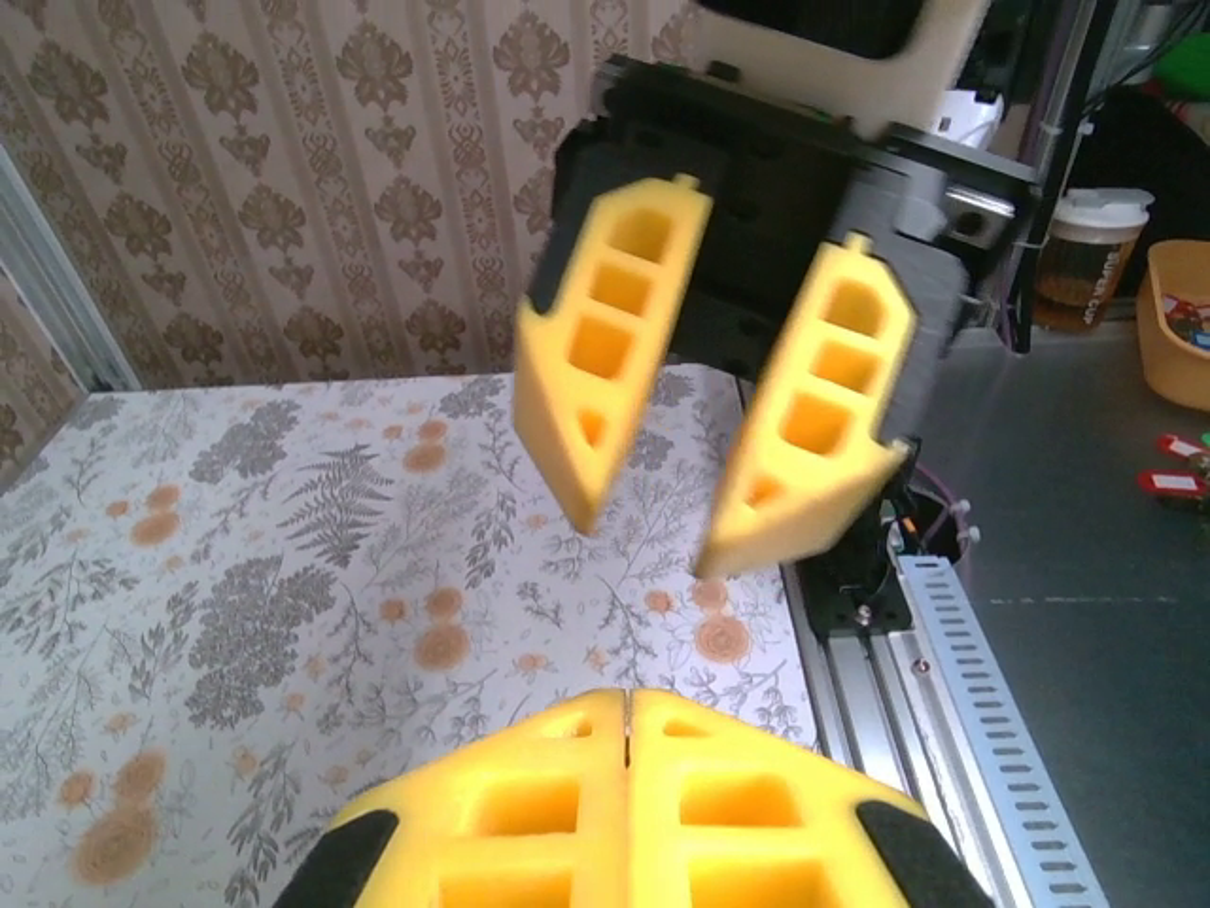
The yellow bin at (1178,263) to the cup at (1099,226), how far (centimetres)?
15.6 centimetres.

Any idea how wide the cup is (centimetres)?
8.2 centimetres.

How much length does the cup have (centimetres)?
14.3 centimetres.

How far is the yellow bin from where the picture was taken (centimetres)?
79.2 centimetres.

